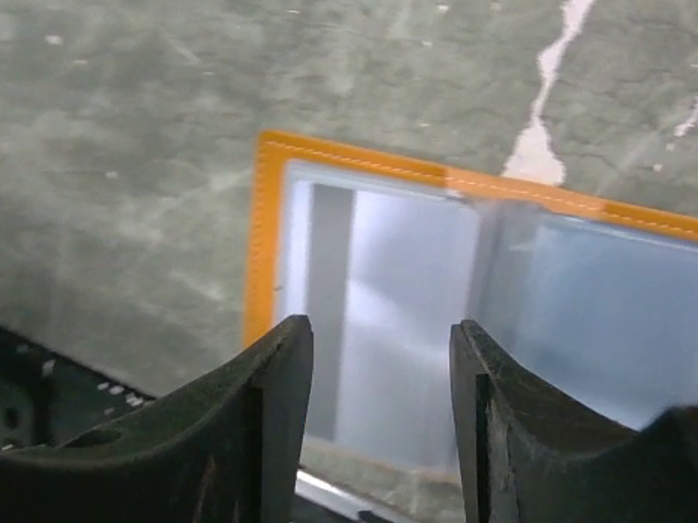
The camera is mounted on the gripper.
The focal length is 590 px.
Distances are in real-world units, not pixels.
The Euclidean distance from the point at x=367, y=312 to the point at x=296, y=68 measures 7.3 cm.
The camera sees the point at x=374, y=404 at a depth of 18.8 cm.
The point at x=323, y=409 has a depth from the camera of 19.4 cm.
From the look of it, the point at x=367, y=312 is 17.7 cm from the camera.
